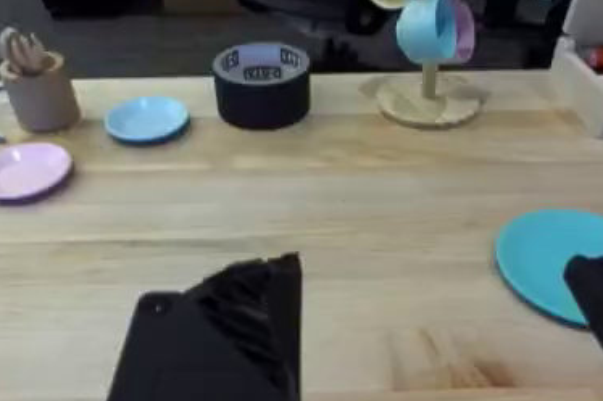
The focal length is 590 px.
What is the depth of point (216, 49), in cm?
241.1
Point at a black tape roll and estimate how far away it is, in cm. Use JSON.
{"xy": [260, 86], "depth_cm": 53.3}
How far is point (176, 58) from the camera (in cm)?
235.4
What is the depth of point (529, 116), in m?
0.573
